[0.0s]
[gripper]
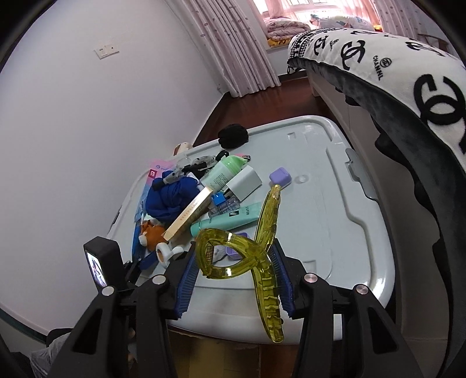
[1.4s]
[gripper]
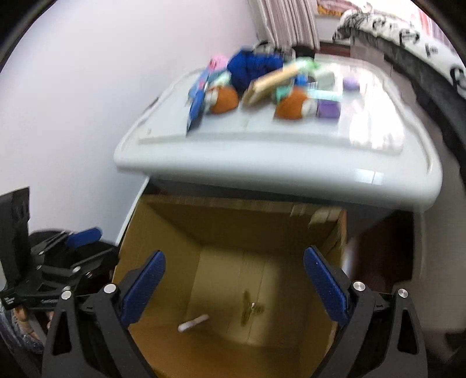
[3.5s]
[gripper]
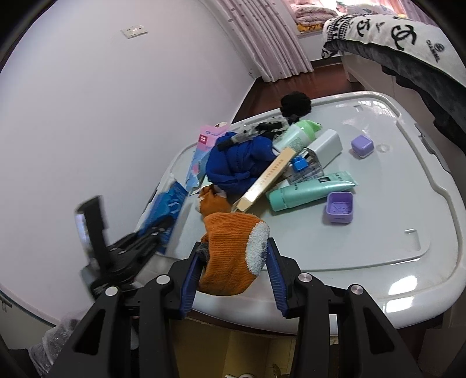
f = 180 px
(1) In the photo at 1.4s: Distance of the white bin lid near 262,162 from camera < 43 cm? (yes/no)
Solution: yes
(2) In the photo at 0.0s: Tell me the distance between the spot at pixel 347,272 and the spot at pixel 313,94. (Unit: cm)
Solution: 153.9 cm
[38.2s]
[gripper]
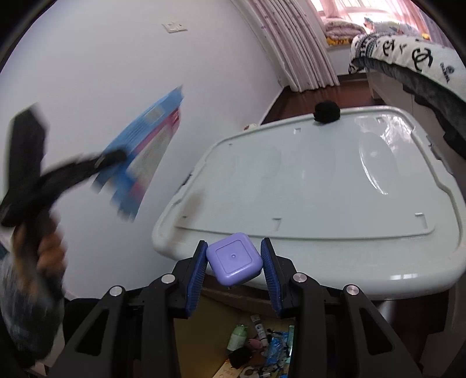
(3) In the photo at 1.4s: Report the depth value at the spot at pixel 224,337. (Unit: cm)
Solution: 39.8 cm
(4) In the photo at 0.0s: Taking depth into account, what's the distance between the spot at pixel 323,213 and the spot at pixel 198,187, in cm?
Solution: 21.3 cm
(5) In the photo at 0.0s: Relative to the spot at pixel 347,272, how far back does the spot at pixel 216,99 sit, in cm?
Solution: 154.5 cm
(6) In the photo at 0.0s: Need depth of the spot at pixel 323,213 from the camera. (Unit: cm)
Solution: 22.9 cm
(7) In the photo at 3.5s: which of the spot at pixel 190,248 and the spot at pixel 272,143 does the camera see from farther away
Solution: the spot at pixel 190,248
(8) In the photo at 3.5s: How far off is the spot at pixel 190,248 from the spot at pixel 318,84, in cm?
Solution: 166.9 cm
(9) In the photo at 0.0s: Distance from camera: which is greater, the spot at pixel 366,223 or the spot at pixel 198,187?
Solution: the spot at pixel 198,187
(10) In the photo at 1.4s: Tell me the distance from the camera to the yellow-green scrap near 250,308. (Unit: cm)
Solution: 42.5 cm
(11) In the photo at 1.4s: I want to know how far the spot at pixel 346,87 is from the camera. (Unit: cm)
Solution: 24.4 cm
